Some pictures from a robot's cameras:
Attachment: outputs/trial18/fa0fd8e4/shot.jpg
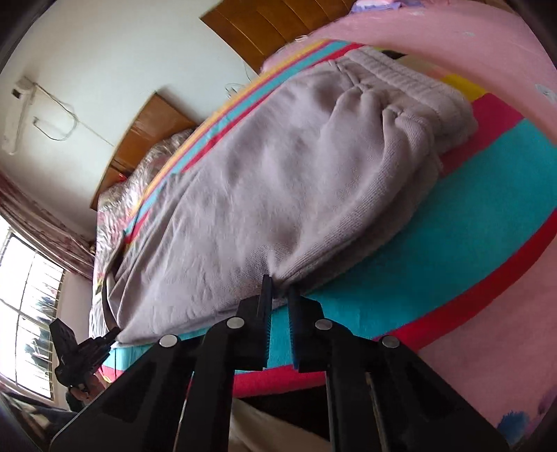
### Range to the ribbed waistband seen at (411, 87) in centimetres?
About 12.4 centimeters.

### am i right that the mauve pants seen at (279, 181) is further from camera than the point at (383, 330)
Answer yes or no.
Yes.

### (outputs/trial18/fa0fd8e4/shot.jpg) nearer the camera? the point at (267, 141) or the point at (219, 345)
The point at (219, 345).

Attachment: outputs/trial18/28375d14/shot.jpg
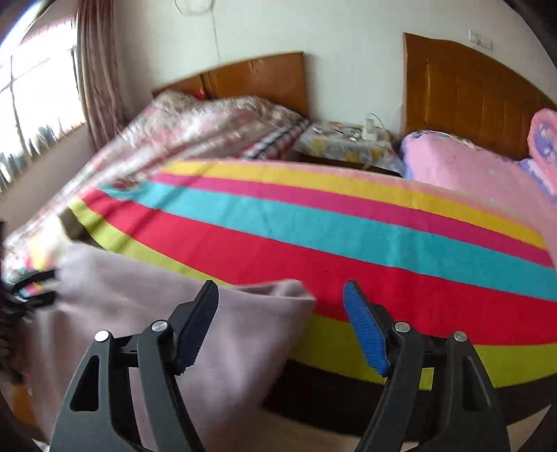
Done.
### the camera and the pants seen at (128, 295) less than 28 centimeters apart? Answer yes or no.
Yes.

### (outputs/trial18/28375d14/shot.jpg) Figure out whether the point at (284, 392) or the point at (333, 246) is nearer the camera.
The point at (284, 392).

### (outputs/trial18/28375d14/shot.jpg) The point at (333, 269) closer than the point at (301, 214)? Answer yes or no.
Yes.

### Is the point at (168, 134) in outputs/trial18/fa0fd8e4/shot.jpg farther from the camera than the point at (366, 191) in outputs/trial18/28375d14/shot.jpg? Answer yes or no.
Yes.

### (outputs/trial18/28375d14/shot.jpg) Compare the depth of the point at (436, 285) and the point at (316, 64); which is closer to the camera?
The point at (436, 285).

